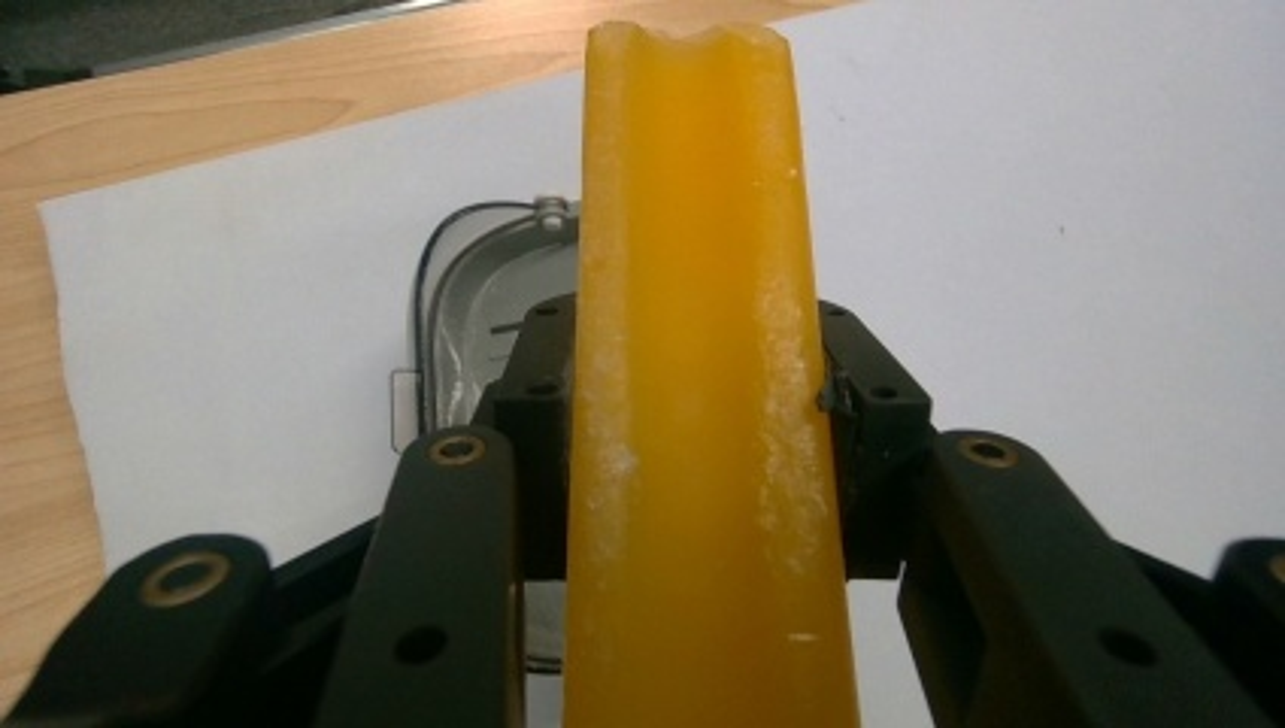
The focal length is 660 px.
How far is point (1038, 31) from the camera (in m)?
0.301
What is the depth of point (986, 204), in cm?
26.8
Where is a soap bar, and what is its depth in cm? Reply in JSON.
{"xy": [707, 602], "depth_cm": 7.4}
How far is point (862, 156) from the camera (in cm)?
26.8
